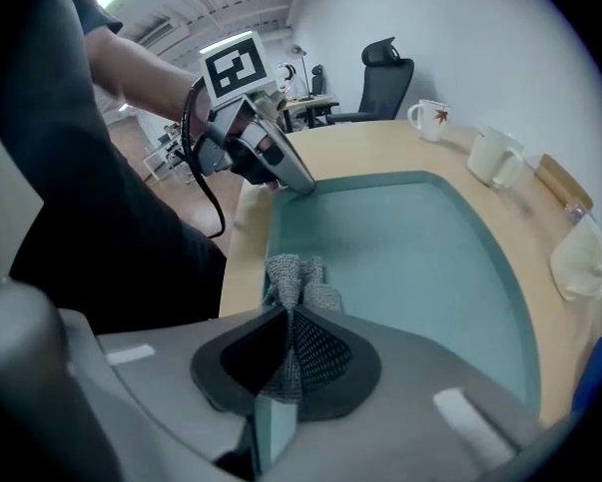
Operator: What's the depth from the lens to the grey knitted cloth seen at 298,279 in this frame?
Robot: 12.3 cm.
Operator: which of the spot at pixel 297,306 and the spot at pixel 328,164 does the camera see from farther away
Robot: The spot at pixel 328,164.
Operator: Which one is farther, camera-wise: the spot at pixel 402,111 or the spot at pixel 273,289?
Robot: The spot at pixel 402,111.
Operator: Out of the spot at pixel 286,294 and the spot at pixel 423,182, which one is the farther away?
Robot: The spot at pixel 423,182.
